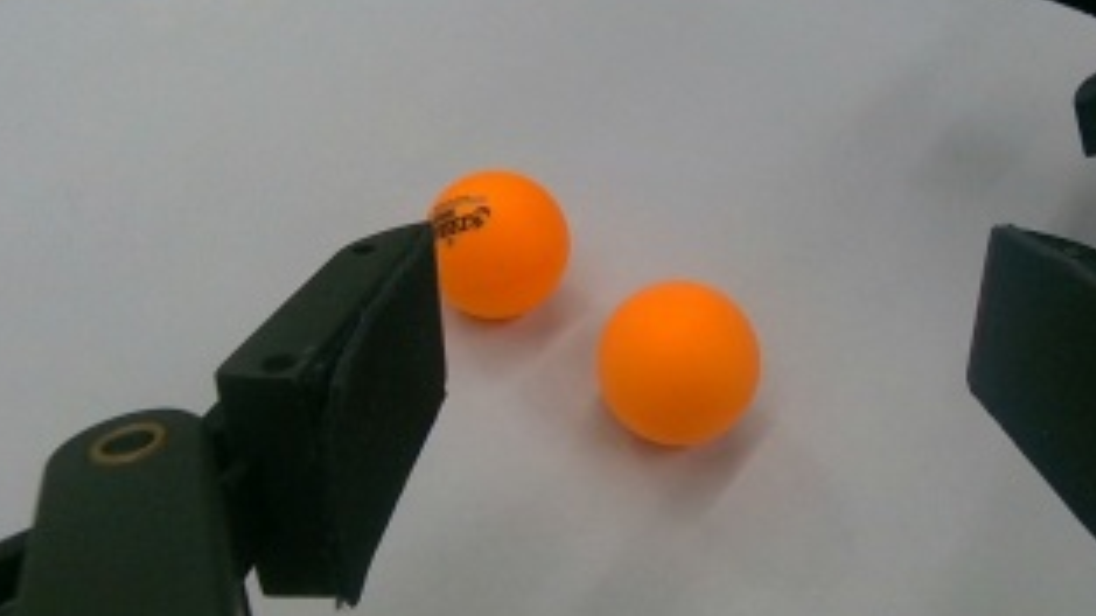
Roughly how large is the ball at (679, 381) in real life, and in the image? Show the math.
Real span ≈ 3.9 cm
Opposite edges: (679, 281), (679, 446)
Span in the image = 446 - 281 = 165 px
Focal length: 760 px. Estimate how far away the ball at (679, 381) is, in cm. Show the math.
Depth = focal length · real span / span in the image = 760 · 3.9 / 165 = 18.0 cm
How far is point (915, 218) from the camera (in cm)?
26.9
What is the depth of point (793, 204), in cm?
26.7
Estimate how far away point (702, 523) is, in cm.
18.2
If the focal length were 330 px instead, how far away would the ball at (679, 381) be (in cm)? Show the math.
Depth = focal length · real span / span in the image = 330 · 3.9 / 165 = 7.8 cm
